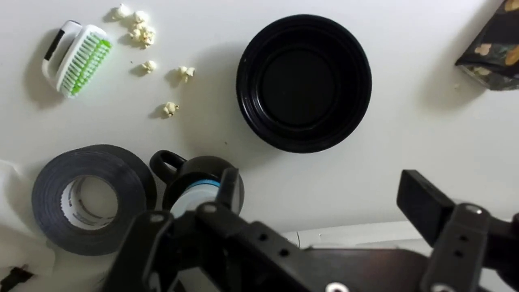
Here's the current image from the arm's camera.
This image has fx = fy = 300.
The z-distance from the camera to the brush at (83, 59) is 15.6 inches.
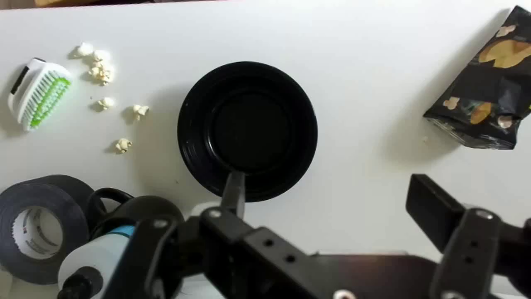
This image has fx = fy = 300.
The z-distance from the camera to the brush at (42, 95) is 16.7 inches.
